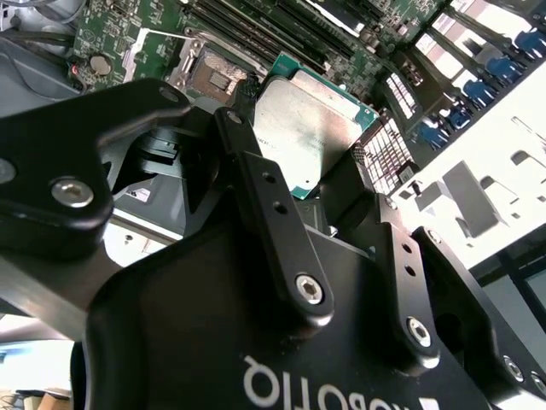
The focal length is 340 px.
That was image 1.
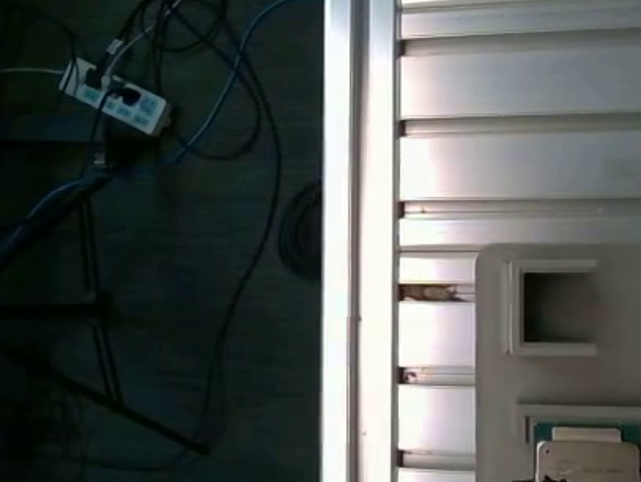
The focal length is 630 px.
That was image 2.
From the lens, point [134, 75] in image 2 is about 127.5cm away.
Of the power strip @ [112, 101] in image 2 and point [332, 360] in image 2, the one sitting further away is the power strip @ [112, 101] in image 2.
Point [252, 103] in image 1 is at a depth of 13.7cm.
